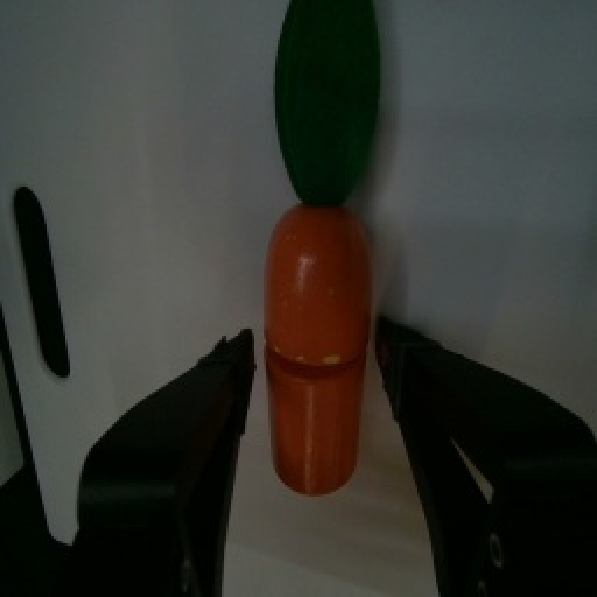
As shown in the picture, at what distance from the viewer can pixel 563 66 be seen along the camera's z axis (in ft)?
0.334

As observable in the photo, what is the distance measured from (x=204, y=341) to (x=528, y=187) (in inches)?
5.14

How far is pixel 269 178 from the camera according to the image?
13.5 centimetres

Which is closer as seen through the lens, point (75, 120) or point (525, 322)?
point (525, 322)

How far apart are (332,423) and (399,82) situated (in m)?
0.083

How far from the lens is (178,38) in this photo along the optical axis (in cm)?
13.3

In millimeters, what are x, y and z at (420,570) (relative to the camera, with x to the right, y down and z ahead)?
(52, 89, 158)

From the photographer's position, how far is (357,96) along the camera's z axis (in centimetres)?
10.3

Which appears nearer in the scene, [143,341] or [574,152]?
[574,152]

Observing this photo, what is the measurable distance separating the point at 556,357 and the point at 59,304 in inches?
8.60

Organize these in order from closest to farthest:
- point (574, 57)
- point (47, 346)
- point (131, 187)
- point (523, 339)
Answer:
point (574, 57), point (523, 339), point (131, 187), point (47, 346)

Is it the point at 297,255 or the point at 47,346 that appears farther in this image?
the point at 47,346

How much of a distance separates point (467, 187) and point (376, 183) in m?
0.029

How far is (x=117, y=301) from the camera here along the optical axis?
6.80 inches

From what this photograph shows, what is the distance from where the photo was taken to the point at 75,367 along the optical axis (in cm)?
19.4

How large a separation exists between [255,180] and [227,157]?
0.042 feet

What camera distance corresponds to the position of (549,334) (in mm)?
120

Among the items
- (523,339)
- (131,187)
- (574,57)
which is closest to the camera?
(574,57)

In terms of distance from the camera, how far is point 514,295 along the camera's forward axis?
4.72 inches

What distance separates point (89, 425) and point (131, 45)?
0.151 metres

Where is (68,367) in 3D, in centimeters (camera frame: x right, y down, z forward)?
(-12.5, 2.9, 19.5)

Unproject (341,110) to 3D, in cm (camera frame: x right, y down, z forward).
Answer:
(1.2, -3.9, 10.3)

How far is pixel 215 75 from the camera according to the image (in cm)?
13.1
